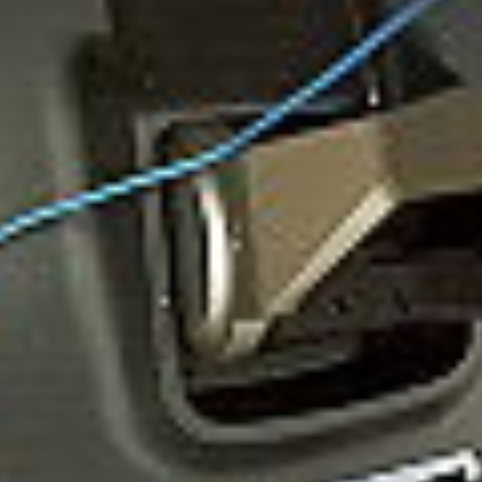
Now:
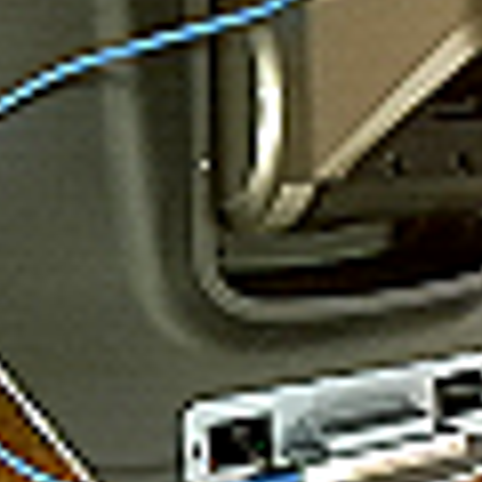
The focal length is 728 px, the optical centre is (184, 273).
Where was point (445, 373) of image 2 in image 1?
[425, 477]
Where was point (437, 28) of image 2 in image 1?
[359, 183]
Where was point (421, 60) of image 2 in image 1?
[349, 211]
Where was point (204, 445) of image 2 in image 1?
out of view
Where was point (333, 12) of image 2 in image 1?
[267, 164]
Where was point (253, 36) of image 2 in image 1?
[196, 183]
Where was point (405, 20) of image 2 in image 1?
[329, 175]
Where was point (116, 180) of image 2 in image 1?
[81, 319]
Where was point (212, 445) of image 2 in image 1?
out of view
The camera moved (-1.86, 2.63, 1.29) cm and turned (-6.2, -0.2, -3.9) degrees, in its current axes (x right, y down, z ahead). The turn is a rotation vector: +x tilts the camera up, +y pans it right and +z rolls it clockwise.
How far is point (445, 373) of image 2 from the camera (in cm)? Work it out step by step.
Same point in image 1: (425, 477)
Lens distortion: small
Without the rotation = (425, 477) rotated by (6.2, 0.2, 3.9) degrees = (410, 410)
Parallax in y = 410 - 373 = 37 px
Pixels from centre = 410 - 273 = 137 px
Depth = (focal length * move down - pixels from centre * move ahead) / parallax = (728 * 2.63 - 137 * 1.29) / 37 = (1914.64 - 176.73) / 37 = 1737.91 / 37 = 47.0 cm
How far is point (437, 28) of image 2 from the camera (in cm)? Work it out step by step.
Same point in image 1: (359, 183)
Lens distortion: small
Without the rotation = (359, 183) rotated by (6.2, 0.2, 3.9) degrees = (374, 114)
Parallax in y = 114 - 28 = 86 px
Pixels from centre = 114 - 273 = -159 px
Depth = (focal length * move down - pixels from centre * move ahead) / parallax = (728 * 2.63 - (-159) * 1.29) / 86 = (1914.64 - (-205.11)) / 86 = 2119.75 / 86 = 24.6 cm
